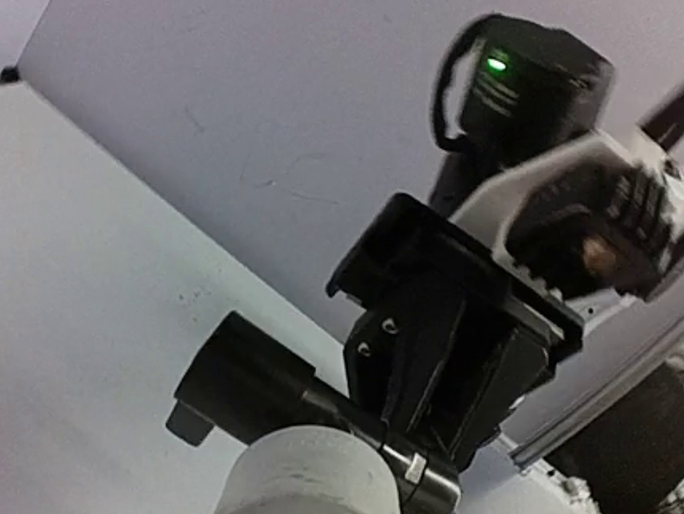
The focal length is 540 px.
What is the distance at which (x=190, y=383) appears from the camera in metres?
0.133

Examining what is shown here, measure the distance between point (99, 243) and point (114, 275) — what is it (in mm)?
48

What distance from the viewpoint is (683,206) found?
0.455 feet

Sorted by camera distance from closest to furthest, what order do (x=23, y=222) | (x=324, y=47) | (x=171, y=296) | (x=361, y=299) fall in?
(x=361, y=299) → (x=23, y=222) → (x=171, y=296) → (x=324, y=47)

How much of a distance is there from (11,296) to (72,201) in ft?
0.614

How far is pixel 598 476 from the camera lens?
1.443 m

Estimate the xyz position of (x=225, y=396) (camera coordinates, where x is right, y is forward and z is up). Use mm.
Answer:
(-29, 133, -35)

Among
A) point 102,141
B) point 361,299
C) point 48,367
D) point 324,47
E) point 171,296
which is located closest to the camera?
point 361,299

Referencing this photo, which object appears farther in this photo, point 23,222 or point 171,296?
point 171,296

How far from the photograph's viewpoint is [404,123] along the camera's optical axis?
0.689m

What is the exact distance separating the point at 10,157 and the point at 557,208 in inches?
24.53

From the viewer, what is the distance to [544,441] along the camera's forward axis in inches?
32.39

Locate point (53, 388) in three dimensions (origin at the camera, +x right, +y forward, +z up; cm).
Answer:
(-23.7, 39.4, -10.8)

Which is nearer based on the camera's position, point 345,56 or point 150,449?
point 150,449

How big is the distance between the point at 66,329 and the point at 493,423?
0.408 m

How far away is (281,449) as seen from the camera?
98mm

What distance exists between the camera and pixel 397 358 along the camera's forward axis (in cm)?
18.3

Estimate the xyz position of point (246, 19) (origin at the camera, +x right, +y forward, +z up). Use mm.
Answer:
(-122, 659, 311)

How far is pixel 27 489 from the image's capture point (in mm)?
316

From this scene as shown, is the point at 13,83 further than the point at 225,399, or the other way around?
the point at 13,83

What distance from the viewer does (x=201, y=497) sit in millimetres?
423

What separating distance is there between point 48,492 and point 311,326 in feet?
1.547

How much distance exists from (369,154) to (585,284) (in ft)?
1.838
